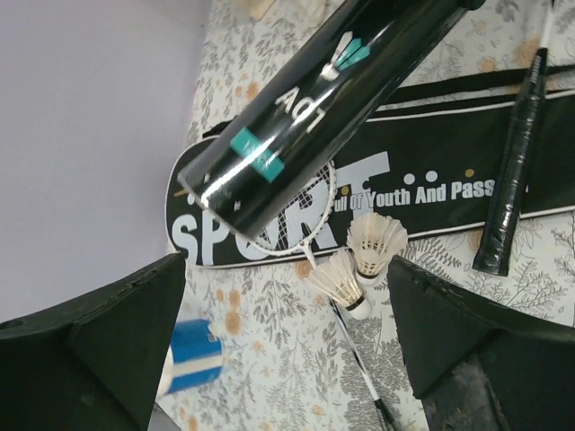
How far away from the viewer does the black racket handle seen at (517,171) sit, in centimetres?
30.8 centimetres, roughly.

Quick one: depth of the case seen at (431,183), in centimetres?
Estimated at 37.9 centimetres.

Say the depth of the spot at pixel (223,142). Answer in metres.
I'd estimate 0.219 metres.

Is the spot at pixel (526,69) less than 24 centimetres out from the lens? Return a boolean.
False

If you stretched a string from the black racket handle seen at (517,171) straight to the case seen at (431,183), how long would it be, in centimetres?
Roughly 8.6 centimetres.

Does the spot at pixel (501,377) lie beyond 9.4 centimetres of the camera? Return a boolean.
False

